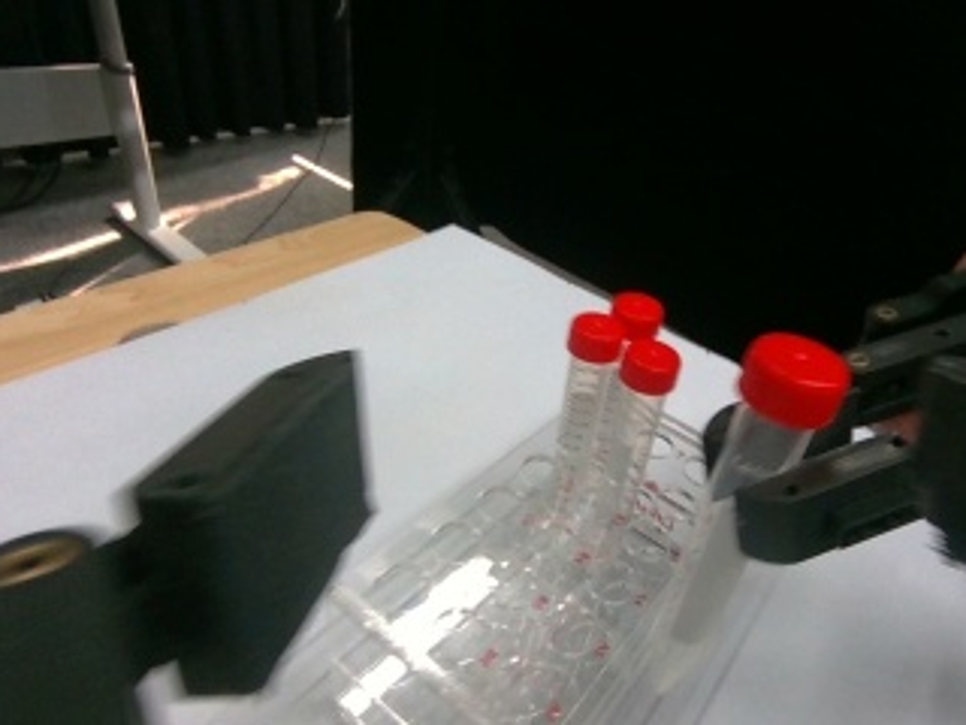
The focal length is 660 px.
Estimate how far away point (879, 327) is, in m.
0.180
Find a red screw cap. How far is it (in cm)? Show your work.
Pixel: (596, 333)
Edge pixels: (572, 332), (623, 342)
Apparent size = sqrt((623 - 572)^2 + (342 - 332)^2) = 52 px
Physical size ≈ 1.8 cm
Depth = focal length * physical size / apparent size = 660 * 1.8 / 52 = 22.8 cm
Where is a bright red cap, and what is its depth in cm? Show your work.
Pixel: (795, 376)
Edge pixels: (743, 359), (840, 401)
Apparent size = sqrt((840 - 743)^2 + (401 - 359)^2) = 106 px
Physical size ≈ 2.1 cm
Depth = focal length * physical size / apparent size = 660 * 2.1 / 106 = 13.1 cm
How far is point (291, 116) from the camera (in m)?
2.239
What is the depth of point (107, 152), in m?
1.869
